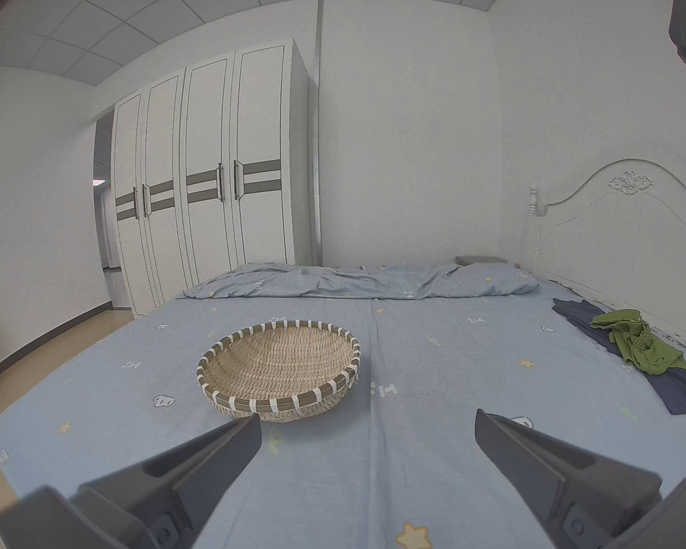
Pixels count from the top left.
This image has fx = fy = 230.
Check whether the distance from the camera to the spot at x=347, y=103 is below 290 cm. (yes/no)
Yes.
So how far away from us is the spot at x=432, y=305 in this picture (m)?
The depth is 0.771 m.
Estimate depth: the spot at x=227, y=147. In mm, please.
Somewhere near 1317 mm.
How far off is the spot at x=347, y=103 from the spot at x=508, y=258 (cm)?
They're about 179.0 cm apart.
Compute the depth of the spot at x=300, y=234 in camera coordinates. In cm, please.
The depth is 159.0 cm.
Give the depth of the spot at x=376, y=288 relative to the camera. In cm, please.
Roughly 89.5 cm from the viewpoint.
